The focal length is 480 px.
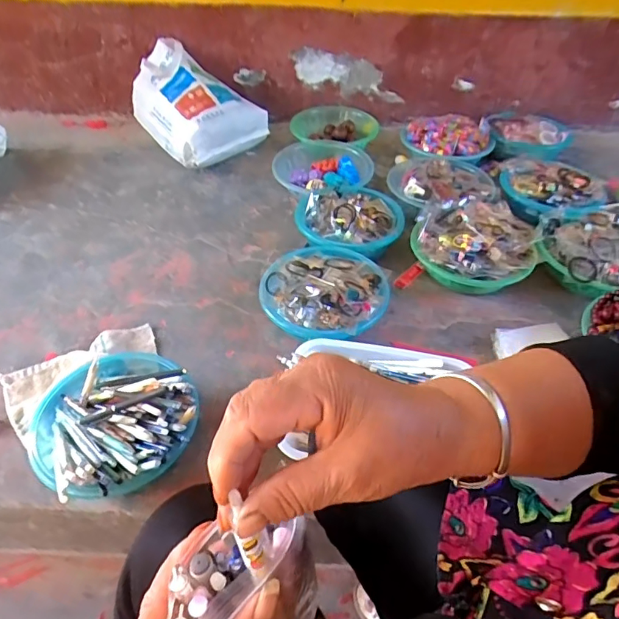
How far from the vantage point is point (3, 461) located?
712 mm

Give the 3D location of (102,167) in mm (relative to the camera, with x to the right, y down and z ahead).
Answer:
(-568, -389, 1322)

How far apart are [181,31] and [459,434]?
149.6 centimetres

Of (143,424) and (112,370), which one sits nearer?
(143,424)

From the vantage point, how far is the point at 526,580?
255 mm

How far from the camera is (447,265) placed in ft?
2.969

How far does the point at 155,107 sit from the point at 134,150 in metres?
0.143

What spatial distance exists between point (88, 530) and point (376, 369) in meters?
0.489

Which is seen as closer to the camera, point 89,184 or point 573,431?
point 573,431

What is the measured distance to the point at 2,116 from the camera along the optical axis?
1.546 meters

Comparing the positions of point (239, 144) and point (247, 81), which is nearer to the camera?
point (239, 144)

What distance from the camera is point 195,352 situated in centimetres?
86.3

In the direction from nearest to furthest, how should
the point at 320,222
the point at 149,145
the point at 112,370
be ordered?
the point at 112,370 < the point at 320,222 < the point at 149,145

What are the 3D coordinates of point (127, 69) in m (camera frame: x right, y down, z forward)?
(-0.560, -0.738, 1.482)

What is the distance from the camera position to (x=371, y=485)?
0.689ft

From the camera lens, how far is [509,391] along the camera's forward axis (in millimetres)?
258

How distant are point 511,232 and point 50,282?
3.074ft

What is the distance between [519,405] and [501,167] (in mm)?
1075

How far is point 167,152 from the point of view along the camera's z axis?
1369 millimetres

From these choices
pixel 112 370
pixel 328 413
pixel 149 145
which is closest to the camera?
pixel 328 413

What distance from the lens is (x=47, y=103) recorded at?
1.564 m

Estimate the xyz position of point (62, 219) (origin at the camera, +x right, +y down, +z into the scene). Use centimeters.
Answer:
(-58.6, -21.5, 114.3)

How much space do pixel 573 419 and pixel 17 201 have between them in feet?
4.304
